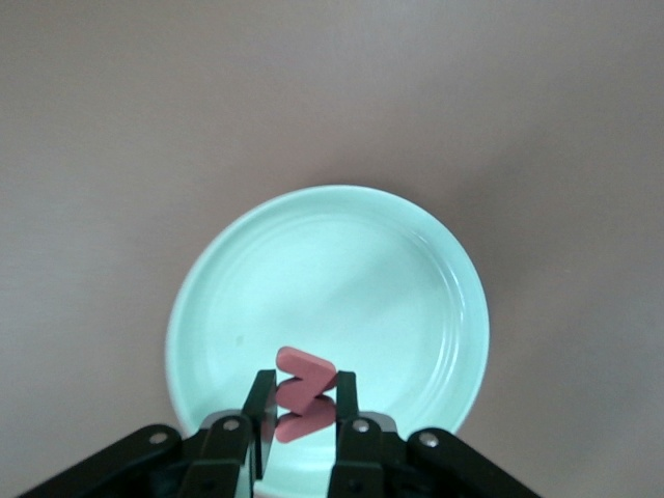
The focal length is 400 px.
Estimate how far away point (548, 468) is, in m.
0.309
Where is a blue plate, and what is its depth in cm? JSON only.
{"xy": [344, 274], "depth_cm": 25.9}
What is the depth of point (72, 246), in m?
0.233
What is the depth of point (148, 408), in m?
0.250
